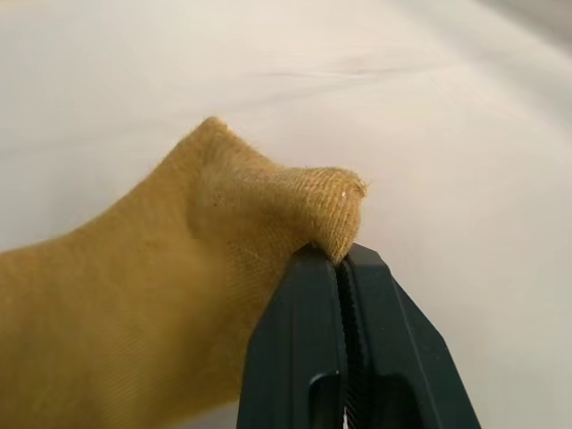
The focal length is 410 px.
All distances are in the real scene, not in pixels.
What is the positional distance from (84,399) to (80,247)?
5.1 centimetres

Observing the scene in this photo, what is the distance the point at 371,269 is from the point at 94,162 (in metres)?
0.134

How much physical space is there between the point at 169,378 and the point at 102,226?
0.060m

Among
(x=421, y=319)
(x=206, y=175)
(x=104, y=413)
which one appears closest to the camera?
(x=421, y=319)

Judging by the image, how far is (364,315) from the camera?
0.219ft

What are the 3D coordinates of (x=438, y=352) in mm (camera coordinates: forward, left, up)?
(62, -24, -22)

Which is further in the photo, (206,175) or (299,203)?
(206,175)

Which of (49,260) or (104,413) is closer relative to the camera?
(104,413)

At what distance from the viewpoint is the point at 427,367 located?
0.060 m

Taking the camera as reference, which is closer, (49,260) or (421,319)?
(421,319)

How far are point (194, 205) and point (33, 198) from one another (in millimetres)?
69

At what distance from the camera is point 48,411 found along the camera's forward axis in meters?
0.098

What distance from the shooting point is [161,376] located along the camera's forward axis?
101mm

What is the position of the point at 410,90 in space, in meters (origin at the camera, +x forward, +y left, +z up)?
(0.246, -0.076, 0.076)

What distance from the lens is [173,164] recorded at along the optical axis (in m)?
0.137

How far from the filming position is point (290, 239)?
91 millimetres

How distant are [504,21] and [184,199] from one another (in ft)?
1.154

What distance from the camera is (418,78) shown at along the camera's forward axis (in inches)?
10.18

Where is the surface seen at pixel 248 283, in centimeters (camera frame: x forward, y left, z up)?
(10.4, 1.0, -1.8)

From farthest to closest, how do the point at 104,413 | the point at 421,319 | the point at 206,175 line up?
1. the point at 206,175
2. the point at 104,413
3. the point at 421,319

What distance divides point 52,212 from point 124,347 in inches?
2.52

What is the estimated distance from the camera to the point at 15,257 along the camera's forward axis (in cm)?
13.7

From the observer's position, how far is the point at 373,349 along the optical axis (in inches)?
2.41
